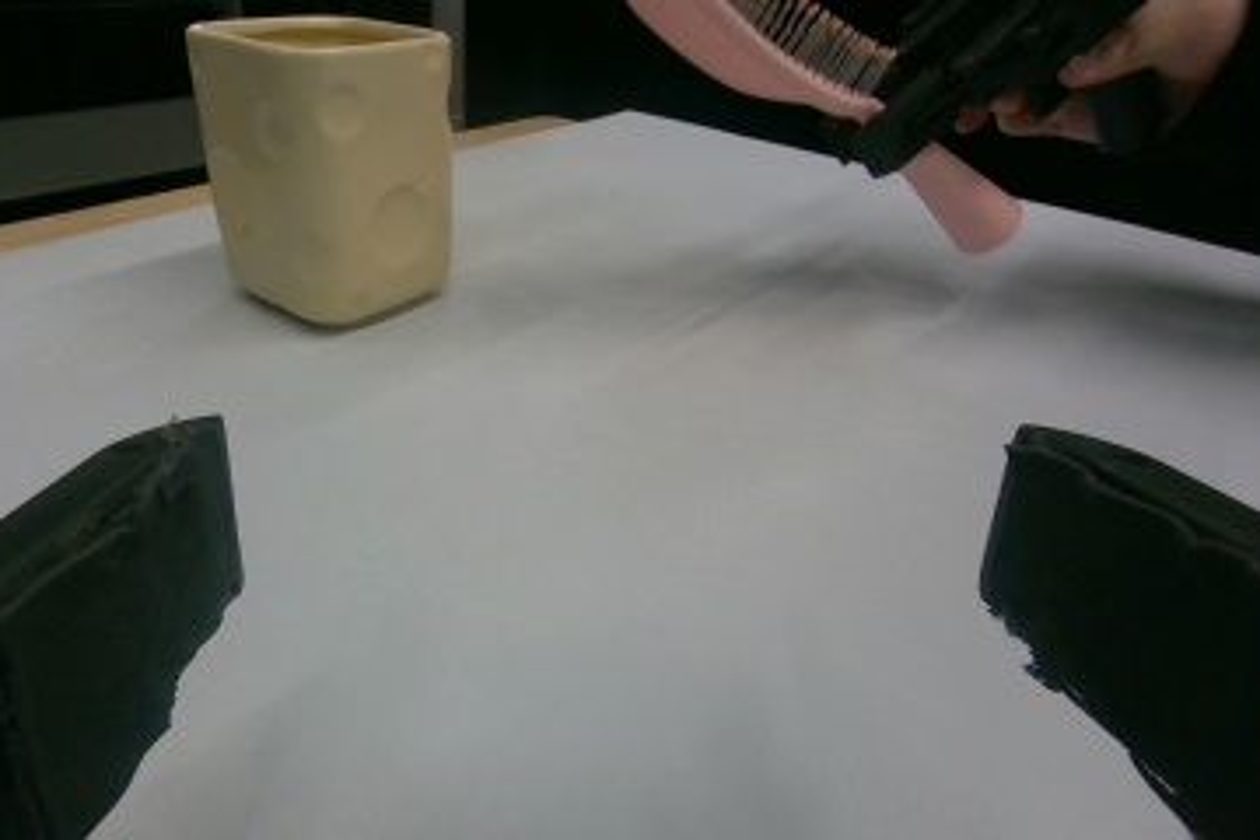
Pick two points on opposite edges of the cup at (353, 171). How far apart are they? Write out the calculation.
Real size ≈ 9.8 cm
Edge pixels: (208, 171), (449, 171)
Size in pixels = 449 - 208 = 241 px
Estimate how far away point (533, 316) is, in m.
0.347
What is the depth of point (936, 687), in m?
0.189
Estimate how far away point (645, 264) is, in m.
0.405
